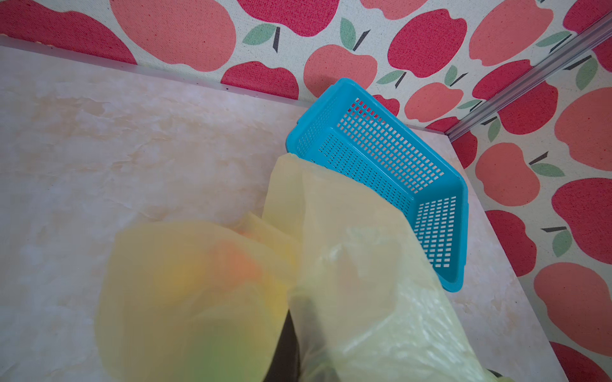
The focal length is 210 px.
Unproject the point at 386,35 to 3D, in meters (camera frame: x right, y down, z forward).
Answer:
(0.182, -0.300, 0.455)

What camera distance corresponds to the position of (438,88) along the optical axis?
1.992 feet

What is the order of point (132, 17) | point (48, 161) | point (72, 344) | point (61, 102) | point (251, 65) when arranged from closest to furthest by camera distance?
point (72, 344)
point (48, 161)
point (61, 102)
point (132, 17)
point (251, 65)

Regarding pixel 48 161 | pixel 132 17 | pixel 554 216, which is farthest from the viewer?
pixel 554 216

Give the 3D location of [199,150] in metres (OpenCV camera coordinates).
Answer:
(-0.178, -0.059, 0.372)

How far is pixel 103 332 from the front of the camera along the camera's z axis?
0.239 metres

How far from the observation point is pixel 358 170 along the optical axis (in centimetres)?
50.2

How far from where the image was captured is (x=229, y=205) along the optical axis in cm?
35.4

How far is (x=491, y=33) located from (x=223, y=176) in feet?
2.168

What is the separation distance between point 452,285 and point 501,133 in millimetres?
602

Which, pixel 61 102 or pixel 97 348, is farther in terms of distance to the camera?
pixel 61 102

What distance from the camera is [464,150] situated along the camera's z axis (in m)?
0.765

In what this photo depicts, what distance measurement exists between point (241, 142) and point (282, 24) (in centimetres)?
22.0

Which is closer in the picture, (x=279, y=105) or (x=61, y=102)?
(x=61, y=102)

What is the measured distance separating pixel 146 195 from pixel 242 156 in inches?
6.29

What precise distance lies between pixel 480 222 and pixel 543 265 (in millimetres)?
178

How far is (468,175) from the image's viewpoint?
2.468ft

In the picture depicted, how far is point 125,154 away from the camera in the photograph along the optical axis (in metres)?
0.324

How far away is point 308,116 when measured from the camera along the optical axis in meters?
0.359

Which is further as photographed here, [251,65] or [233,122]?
[251,65]

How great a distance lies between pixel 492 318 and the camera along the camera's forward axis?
48.0cm

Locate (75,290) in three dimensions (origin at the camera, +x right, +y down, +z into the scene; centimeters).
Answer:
(-25.8, 11.1, 24.4)

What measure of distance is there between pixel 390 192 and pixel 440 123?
424 millimetres
